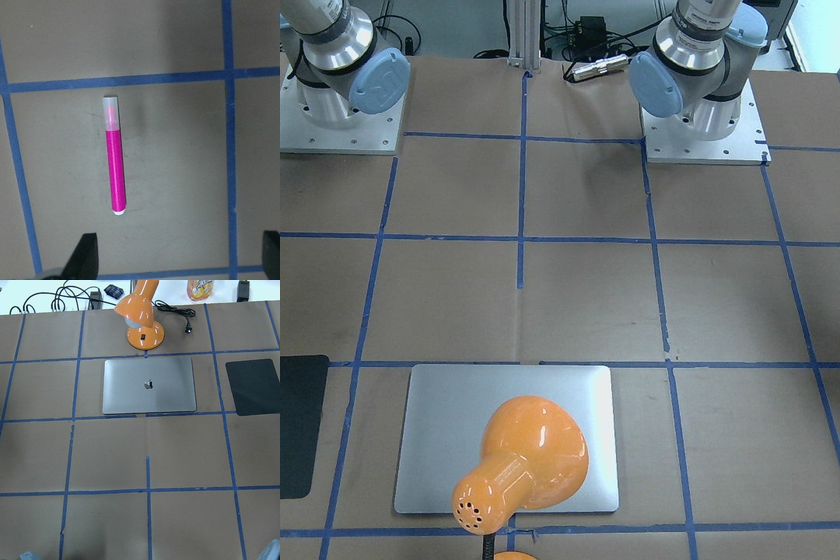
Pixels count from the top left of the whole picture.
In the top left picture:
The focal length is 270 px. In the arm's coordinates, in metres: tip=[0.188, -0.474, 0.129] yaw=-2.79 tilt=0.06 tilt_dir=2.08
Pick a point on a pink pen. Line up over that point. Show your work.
Pink pen: pixel (115, 156)
Spot straight below the gripper: (167, 168)
Error right in the image: about -0.057 m
Error up in the image: about 0.018 m
Image right, in the arm's axes = (cos(yaw), sin(yaw)) = (cos(-2.79), sin(-2.79)) = (-0.939, -0.344)
Image up, in the arm's axes = (-sin(yaw), cos(yaw)) = (0.344, -0.939)
Move = error right * image right + error up * image up = -0.057 * (-0.939, -0.344) + 0.018 * (0.344, -0.939) = (0.060, 0.003) m
New position = tip + move = (0.188, -0.474) + (0.060, 0.003) = (0.248, -0.471) m
Distance to move = sqrt(0.060^2 + 0.003^2) = 0.060 m
Lined up before moving (within 0.02 m)? 0.060 >= 0.02, so no
